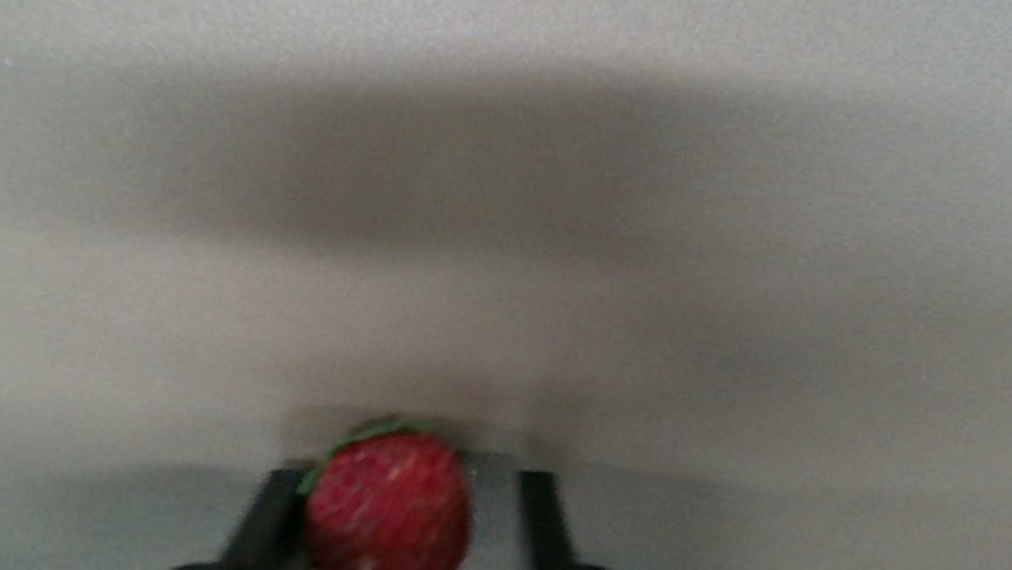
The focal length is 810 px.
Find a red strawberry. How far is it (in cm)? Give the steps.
Position in the image: (387, 504)
Opposite edges: (309, 493), (464, 554)
Span in pixels = √((464 - 309)² + (554 - 493)²) = 167 px
Actual span ≈ 3.0 cm
Distance = focal length · actual span / span in pixels = 810 · 3.0 / 167 = 14.6 cm
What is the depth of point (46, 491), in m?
0.156
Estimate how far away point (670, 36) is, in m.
0.135
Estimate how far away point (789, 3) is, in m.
0.134
